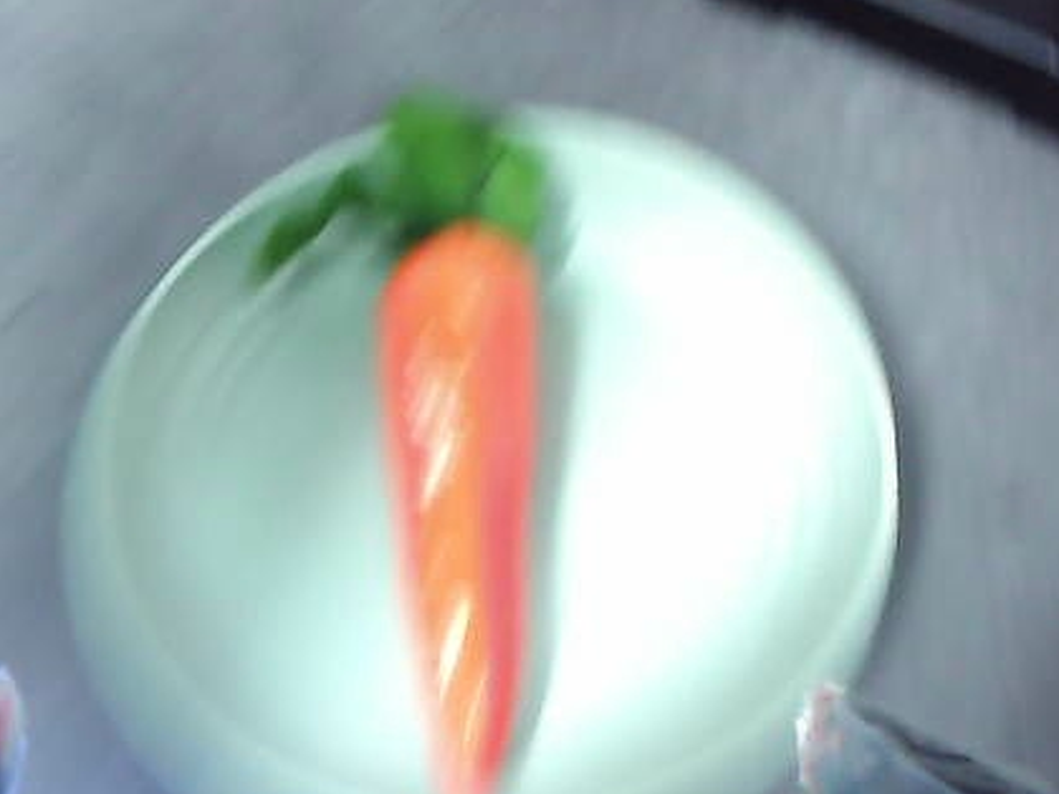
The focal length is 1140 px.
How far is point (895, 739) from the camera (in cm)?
8.8
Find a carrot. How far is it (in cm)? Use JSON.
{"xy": [458, 193], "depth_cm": 28.7}
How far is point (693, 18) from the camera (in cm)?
33.1
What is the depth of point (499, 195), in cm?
28.5
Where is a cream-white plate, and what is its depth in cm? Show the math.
Pixel: (716, 423)
Endpoints: (68, 584), (893, 443)
Apparent size = √((893 - 68)² + (584 - 443)²) = 837 px
Actual size ≈ 21.2 cm
Distance = focal length · actual size / apparent size = 1140 · 21.2 / 837 = 28.9 cm
